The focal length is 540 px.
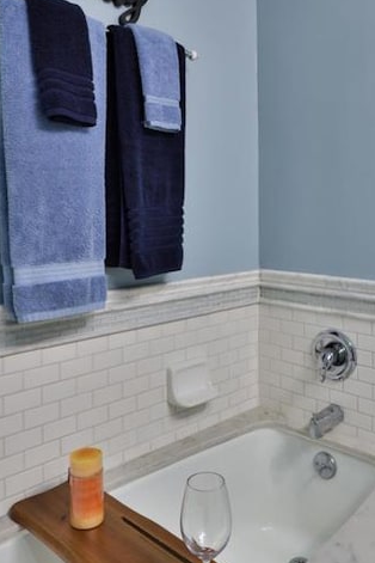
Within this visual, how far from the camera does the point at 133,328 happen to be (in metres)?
1.65

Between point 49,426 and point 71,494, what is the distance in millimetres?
197

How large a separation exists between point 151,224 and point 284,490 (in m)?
1.02

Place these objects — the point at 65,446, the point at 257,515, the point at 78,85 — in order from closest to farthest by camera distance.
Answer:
the point at 78,85 < the point at 65,446 < the point at 257,515

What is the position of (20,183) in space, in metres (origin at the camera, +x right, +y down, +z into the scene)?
(-0.39, -0.23, 1.26)

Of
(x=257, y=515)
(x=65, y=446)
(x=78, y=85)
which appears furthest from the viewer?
(x=257, y=515)

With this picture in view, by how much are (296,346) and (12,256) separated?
3.53 ft

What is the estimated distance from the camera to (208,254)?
6.09 feet

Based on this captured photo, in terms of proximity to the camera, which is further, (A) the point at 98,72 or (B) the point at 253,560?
(B) the point at 253,560

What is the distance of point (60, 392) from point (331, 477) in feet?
2.95

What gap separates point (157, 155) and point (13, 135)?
419mm

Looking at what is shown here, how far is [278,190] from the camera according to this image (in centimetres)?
193

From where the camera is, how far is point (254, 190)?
200 cm

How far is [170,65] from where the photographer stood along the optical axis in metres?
1.48

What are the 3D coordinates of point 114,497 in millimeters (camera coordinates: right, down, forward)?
(-192, 563, 1506)

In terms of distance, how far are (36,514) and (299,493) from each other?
878 millimetres

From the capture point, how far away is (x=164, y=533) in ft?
4.23

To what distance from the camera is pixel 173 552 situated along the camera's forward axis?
1221mm

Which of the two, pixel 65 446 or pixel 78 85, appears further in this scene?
pixel 65 446

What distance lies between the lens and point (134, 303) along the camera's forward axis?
164 centimetres

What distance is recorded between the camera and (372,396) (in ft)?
5.68

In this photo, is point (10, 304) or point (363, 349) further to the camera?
point (363, 349)

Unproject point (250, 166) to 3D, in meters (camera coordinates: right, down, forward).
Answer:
(0.23, -0.43, 1.97)
